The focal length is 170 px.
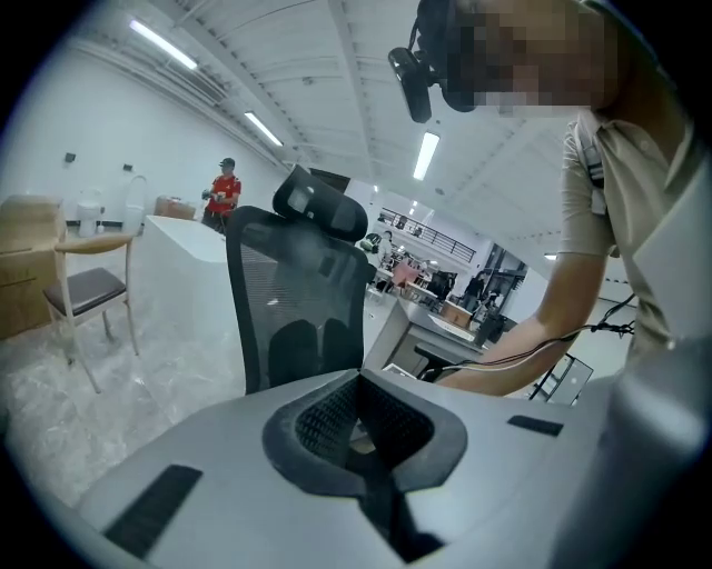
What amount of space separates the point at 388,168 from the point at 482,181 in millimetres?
2004

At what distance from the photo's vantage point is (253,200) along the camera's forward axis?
4236 mm

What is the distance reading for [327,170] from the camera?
3.91 m

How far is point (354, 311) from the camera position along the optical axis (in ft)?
2.17

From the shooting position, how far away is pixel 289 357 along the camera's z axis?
43.5 centimetres

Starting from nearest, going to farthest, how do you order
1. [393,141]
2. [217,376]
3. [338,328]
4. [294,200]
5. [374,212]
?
[294,200] < [338,328] < [217,376] < [393,141] < [374,212]

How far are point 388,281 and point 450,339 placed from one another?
11.091ft

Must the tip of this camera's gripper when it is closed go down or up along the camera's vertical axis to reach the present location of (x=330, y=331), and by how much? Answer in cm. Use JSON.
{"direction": "down", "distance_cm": 10.7}

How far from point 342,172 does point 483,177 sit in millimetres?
3241

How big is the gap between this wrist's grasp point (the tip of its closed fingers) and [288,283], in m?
0.40

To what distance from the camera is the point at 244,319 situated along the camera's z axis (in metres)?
0.34

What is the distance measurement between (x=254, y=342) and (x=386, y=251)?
328.0cm

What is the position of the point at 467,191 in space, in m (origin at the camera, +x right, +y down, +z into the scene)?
(2.064, -1.741, 2.525)

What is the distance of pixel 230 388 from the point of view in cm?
78.6

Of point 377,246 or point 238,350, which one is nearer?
point 238,350

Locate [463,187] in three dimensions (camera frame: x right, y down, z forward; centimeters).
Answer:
(204.7, -188.4, 261.2)

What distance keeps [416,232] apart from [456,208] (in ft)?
4.93

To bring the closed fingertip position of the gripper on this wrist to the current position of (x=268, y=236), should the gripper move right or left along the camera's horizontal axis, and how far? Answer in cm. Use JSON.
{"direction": "left", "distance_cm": 23.6}

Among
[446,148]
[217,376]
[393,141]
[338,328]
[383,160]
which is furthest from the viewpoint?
[383,160]

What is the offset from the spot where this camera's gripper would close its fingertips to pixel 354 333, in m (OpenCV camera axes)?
(-0.015, 0.137, 0.531)

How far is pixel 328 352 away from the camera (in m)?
0.55

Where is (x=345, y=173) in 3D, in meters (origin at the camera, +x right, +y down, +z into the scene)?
(-0.273, -2.861, 3.816)

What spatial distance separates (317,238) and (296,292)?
0.20 metres

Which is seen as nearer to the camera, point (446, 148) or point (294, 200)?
point (294, 200)

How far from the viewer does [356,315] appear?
2.185 ft

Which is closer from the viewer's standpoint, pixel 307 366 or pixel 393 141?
pixel 307 366

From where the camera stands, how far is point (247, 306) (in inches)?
13.80
